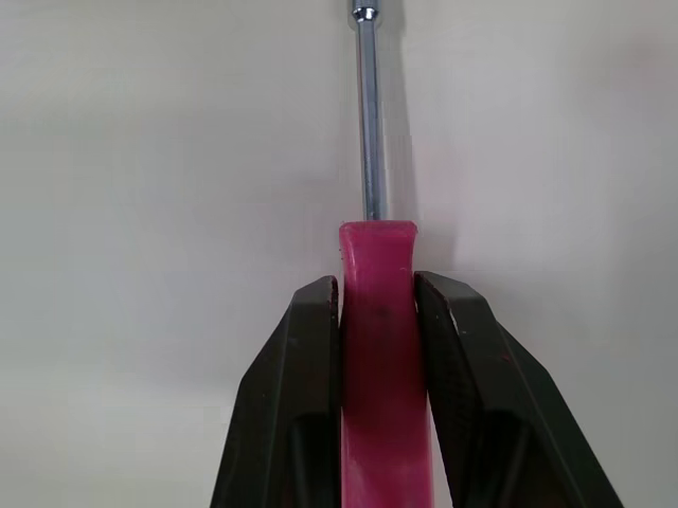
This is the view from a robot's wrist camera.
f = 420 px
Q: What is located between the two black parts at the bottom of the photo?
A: A pink handle
Q: Please tell me the depth of the pink-handled screwdriver at (376, 349) as seen from the camera.
A: Estimated at 85 mm.
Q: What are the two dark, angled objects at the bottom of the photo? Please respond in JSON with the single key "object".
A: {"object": "gripper fingers"}
Q: Say the depth of pixel (358, 304).
A: The depth is 87 mm.
Q: Which object, pixel (449, 143) or pixel (392, 486), has more distance to the camera?
A: Probably pixel (449, 143).
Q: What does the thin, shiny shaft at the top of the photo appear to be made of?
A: Metal
Q: Farther one, pixel (343, 316) or pixel (340, 55)?
A: Farther: pixel (340, 55)
